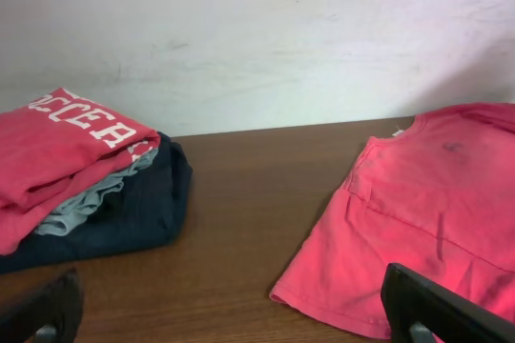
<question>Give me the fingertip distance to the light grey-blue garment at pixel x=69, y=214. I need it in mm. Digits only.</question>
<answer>280</answer>
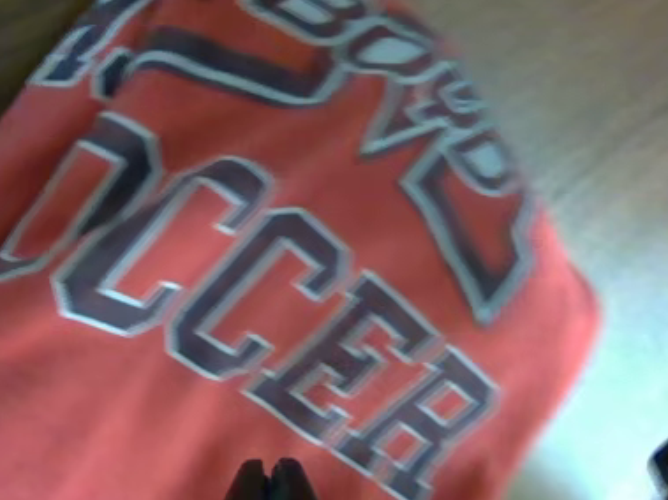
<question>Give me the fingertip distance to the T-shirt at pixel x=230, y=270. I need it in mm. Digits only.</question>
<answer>68</answer>
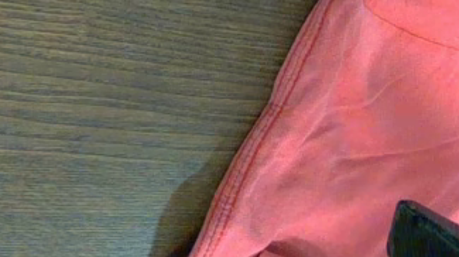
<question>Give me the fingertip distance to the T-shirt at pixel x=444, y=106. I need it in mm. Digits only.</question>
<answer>212</answer>
